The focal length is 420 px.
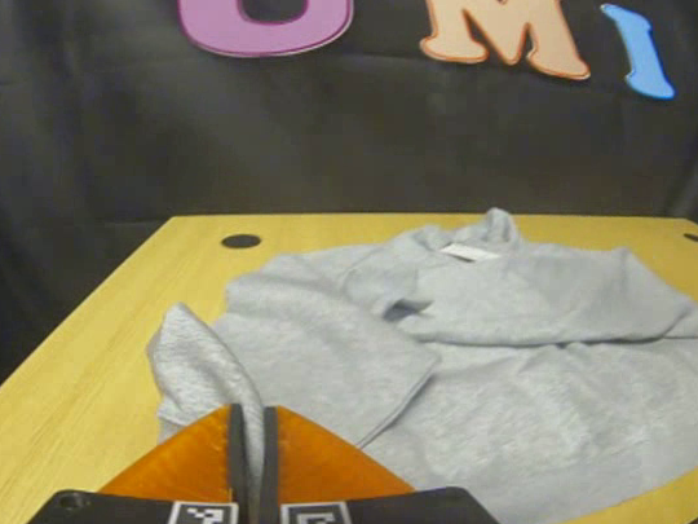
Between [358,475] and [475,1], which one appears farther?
[475,1]

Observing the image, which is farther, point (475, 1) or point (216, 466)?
point (475, 1)

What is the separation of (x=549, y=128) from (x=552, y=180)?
11.4 cm

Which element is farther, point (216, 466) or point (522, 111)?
point (522, 111)

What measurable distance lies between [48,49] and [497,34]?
76.2 cm

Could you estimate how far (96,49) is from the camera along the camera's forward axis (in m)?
0.501

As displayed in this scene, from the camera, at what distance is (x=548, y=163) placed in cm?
71.4

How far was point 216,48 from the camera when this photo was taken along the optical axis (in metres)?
0.536

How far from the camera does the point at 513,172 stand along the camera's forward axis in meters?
0.711

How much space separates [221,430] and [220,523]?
51 millimetres

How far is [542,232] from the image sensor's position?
0.678 metres

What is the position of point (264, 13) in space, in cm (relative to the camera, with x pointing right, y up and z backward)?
(-10.8, 43.7, -52.3)

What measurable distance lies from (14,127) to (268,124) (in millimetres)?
444

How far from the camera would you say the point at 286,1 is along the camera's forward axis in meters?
0.518

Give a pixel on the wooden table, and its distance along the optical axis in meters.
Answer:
[53,430], 0.217 meters

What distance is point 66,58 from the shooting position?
488mm

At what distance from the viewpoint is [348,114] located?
0.624 m

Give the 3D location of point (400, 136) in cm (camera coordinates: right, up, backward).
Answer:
(9.1, 23.2, -65.3)
